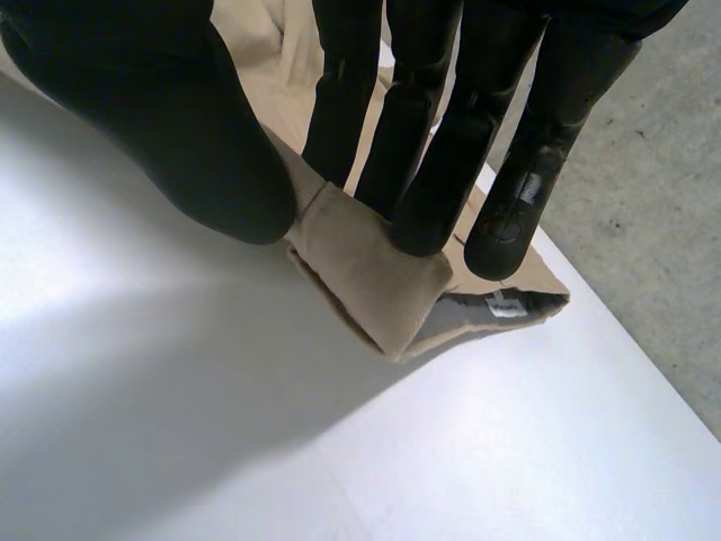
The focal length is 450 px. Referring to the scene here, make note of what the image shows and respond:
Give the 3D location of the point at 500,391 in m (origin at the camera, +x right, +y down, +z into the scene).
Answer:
(0.100, 0.086, 0.306)

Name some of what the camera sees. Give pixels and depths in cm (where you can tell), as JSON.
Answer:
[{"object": "small pale tag", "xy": [503, 301]}, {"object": "table", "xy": [169, 427], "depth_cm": 15.9}, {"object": "shorts", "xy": [361, 272]}]

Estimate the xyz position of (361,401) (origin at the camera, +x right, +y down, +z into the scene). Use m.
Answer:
(0.002, 0.068, 0.223)

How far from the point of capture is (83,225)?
187 mm

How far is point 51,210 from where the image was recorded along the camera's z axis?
0.599 ft

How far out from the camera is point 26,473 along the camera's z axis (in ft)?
0.423

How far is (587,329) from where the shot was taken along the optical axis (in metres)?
0.494

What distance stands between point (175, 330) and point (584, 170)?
58.9 centimetres

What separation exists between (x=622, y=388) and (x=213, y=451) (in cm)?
44.2

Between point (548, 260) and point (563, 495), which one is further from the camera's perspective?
point (548, 260)

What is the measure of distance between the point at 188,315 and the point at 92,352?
0.040m

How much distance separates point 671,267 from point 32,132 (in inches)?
25.88

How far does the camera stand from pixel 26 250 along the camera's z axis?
167mm

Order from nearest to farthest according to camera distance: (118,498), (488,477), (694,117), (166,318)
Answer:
(118,498)
(166,318)
(488,477)
(694,117)

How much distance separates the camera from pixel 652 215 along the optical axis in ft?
1.842

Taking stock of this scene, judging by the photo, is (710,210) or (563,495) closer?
(563,495)

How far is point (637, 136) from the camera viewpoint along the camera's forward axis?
0.558 meters

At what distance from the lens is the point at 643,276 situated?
0.577m
